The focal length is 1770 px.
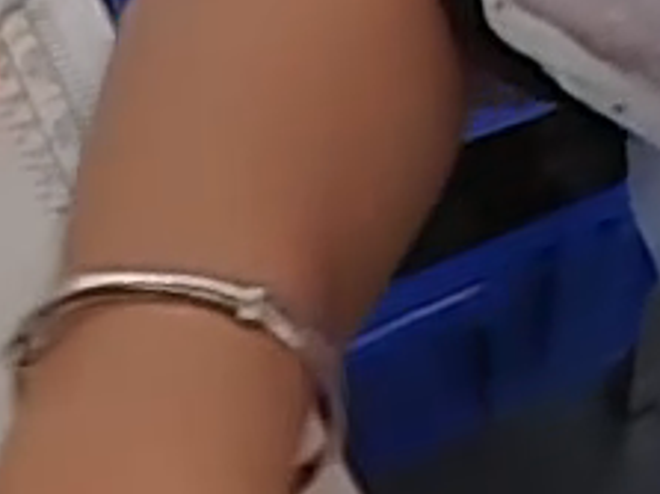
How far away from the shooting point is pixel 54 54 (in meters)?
0.469

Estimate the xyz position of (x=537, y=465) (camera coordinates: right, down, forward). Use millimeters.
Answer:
(138, 146, 1177)

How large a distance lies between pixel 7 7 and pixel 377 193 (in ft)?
0.465

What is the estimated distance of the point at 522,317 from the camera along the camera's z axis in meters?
0.962

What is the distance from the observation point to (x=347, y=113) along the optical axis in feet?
1.268

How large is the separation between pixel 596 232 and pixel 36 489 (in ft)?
2.229

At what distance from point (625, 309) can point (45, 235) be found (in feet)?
2.134

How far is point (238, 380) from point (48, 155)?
0.550ft

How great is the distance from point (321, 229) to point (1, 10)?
0.447 ft

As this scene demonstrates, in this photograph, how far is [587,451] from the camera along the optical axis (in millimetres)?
1200

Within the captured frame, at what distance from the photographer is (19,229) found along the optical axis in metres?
0.441

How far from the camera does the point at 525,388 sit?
3.380 ft

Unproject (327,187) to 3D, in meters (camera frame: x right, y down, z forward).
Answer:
(-0.001, -0.013, 0.387)

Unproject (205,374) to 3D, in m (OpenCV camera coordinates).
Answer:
(-0.021, 0.021, 0.297)

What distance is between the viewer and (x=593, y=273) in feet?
3.179

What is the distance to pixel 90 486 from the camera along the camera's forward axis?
0.925ft

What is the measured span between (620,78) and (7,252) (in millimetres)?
164

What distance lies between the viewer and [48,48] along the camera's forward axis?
470 mm
